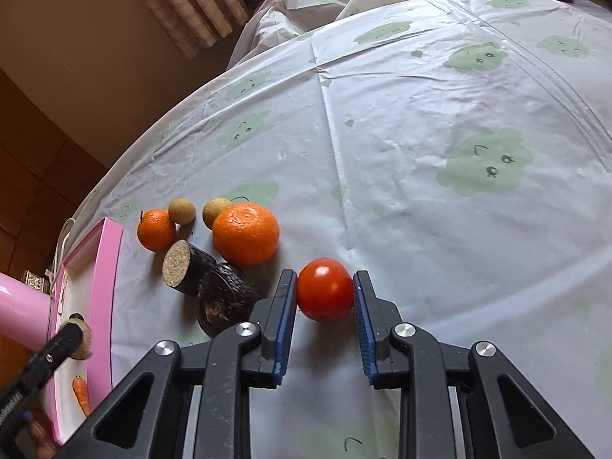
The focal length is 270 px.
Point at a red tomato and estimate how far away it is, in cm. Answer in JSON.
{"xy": [326, 289], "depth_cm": 11.0}
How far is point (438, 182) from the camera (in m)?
0.14
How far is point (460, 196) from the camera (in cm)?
13.2
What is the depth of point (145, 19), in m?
0.76
